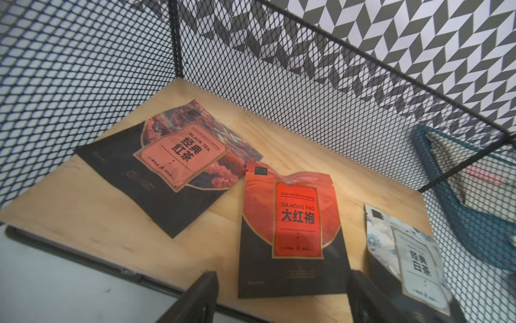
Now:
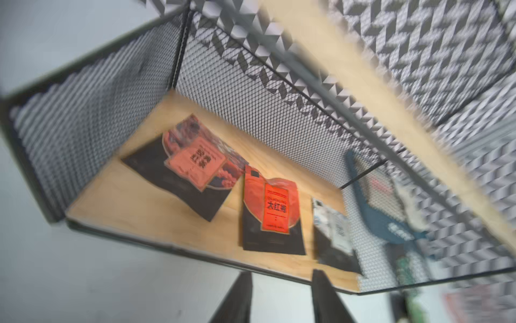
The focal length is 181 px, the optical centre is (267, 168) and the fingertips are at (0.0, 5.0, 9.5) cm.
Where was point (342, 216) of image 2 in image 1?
[424, 236]
